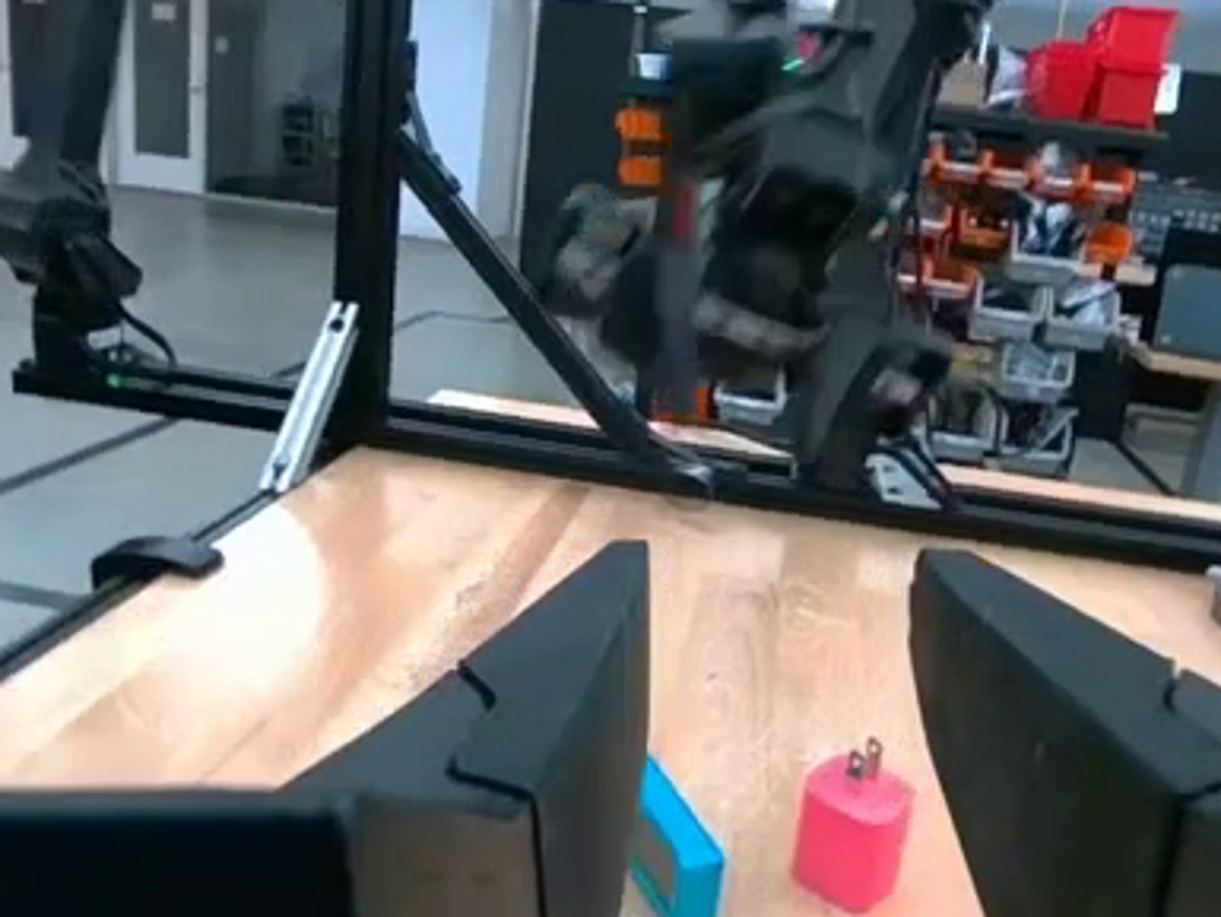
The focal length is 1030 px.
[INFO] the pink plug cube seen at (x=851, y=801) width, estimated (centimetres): 3.7
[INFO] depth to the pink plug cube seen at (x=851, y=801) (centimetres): 35.8
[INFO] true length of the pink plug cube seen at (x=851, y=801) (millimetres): 57
